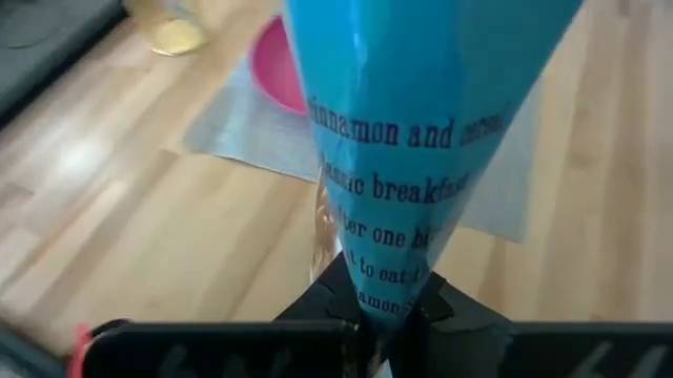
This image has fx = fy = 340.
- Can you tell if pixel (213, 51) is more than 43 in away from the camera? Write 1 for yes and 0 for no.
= 0
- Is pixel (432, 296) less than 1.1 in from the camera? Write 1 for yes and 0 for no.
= 0
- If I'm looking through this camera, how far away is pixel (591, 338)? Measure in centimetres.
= 3.5
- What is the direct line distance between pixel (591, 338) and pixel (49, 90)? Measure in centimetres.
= 54.8
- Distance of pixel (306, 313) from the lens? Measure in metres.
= 0.061
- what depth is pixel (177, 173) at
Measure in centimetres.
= 35.4
